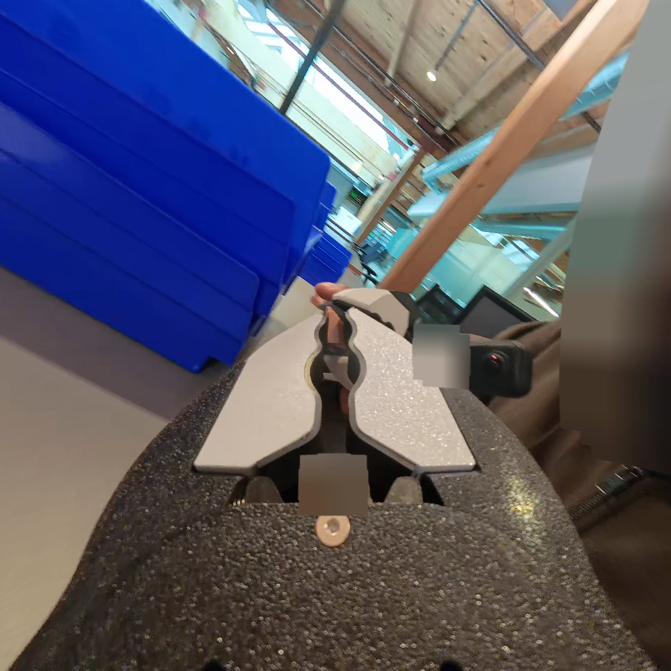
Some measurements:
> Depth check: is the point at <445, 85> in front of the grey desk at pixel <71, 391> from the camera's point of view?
no
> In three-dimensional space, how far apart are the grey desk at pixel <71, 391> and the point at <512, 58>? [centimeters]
My estimate is 441.2 centimeters.
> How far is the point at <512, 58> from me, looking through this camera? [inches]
I'd say 113.4 inches.
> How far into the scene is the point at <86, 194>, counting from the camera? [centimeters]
About 16.2 centimeters from the camera.
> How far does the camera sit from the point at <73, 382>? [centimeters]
It's about 16.1 centimeters away.
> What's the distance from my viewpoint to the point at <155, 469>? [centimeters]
I'd say 6.3 centimeters.
